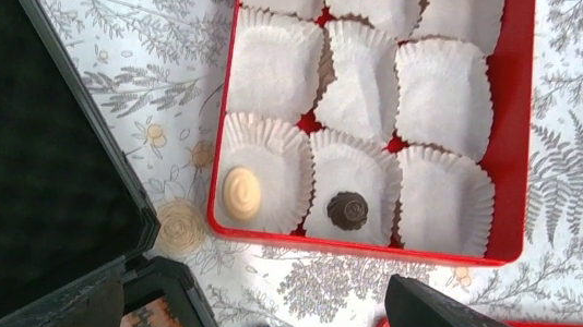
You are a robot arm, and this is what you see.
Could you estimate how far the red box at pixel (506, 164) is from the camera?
Around 32.2 centimeters.
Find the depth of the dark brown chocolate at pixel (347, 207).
It's roughly 33.0 centimeters from the lens.
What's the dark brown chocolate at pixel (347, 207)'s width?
Roughly 2.7 centimeters.
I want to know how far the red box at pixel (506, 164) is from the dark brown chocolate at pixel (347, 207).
My estimate is 11.2 centimeters.
